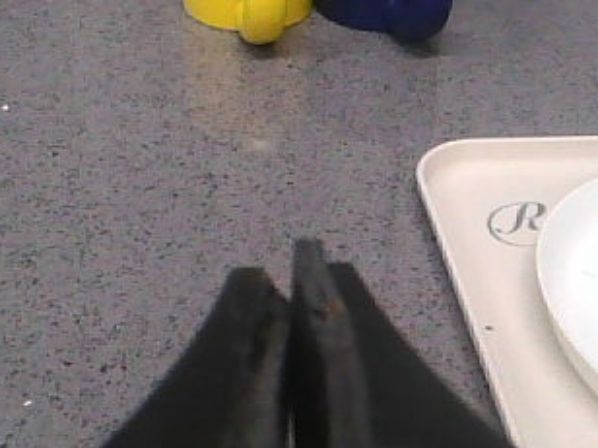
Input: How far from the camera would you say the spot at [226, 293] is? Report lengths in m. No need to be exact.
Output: 0.11 m.
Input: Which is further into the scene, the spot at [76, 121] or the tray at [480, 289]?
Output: The spot at [76, 121].
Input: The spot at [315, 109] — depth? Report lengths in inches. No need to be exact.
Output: 20 in.
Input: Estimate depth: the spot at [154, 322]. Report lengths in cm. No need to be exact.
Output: 38 cm.
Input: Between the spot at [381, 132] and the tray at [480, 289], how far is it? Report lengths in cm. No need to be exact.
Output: 13 cm.
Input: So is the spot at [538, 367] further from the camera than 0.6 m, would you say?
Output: No.
